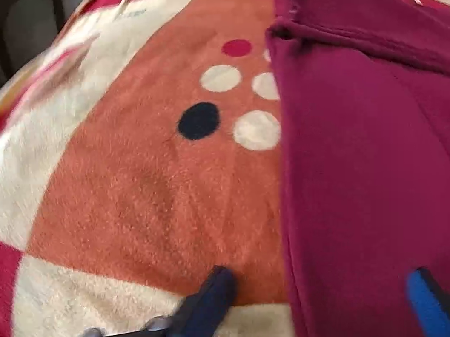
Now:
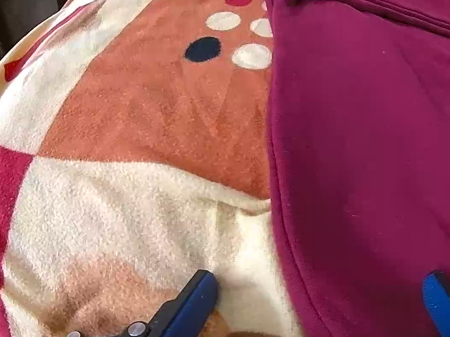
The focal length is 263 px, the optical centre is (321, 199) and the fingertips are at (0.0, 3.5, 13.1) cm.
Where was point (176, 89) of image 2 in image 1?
[171, 181]
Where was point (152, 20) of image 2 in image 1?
[139, 77]
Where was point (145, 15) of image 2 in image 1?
[132, 70]
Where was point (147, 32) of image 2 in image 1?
[134, 94]
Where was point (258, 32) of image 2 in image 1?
[261, 93]
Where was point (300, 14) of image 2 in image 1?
[307, 65]
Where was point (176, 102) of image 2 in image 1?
[173, 201]
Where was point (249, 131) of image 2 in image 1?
[263, 244]
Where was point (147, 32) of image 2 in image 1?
[133, 94]
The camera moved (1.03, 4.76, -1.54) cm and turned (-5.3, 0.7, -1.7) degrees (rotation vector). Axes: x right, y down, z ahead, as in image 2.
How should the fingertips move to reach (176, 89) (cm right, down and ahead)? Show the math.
In image 1: (171, 181)
Lens distortion: too large to triangulate
Estimated depth ≈ 14.1 cm
Right of the camera ≈ -9.4 cm
Down from the camera ≈ -7.1 cm
From the fingertips = (right, down, depth) − fingertips = (-9.4, -7.1, 14.1) − (0.0, 3.5, 13.1) = (-9.4, -10.6, 1.0) cm
Between the fingers? no
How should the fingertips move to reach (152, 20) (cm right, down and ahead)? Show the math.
In image 1: (139, 77)
Lens distortion: too large to triangulate
Estimated depth ≈ 15.6 cm
Right of the camera ≈ -15.2 cm
Down from the camera ≈ -16.1 cm
From the fingertips = (right, down, depth) − fingertips = (-15.2, -16.1, 15.6) − (0.0, 3.5, 13.1) = (-15.2, -19.6, 2.5) cm
Between the fingers? no
